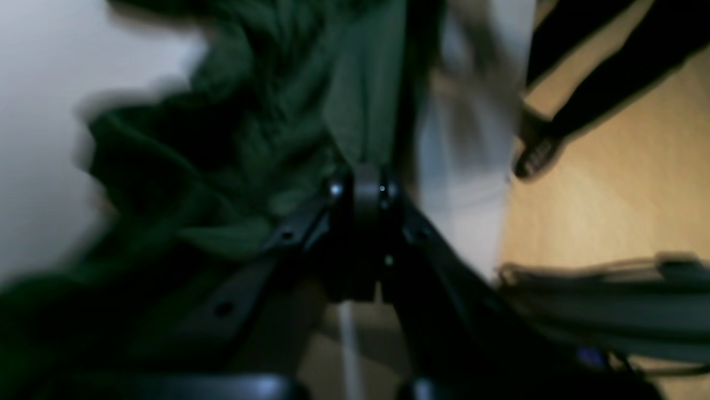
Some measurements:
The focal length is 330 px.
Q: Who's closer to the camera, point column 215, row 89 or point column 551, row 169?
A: point column 215, row 89
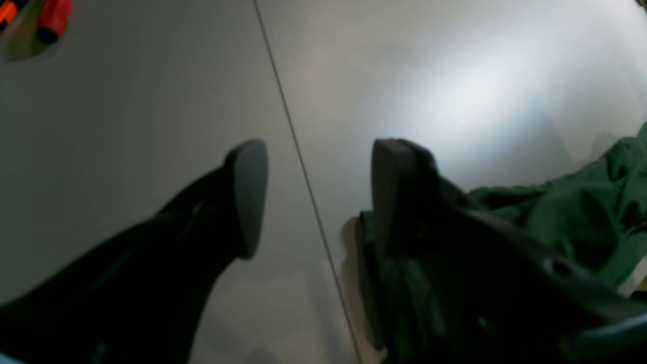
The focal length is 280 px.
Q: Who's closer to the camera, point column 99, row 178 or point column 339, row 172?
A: point column 99, row 178
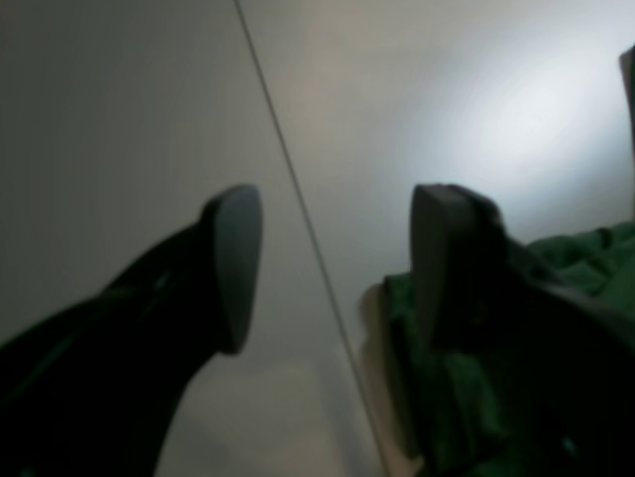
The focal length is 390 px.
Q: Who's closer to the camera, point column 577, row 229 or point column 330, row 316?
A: point column 330, row 316
